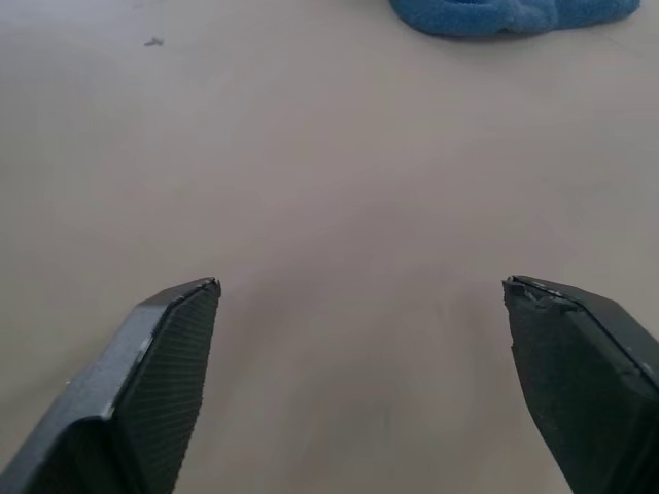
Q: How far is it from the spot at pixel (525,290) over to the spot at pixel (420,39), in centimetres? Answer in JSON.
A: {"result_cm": 21.8}
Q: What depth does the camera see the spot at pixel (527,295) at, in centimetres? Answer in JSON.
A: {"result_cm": 8.9}
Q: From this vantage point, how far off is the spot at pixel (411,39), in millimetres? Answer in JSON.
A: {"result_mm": 255}
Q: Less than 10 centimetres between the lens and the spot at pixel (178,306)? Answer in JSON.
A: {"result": true}
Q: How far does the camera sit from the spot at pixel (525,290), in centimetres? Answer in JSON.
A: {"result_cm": 9.1}
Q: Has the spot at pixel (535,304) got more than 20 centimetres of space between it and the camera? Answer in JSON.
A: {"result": false}
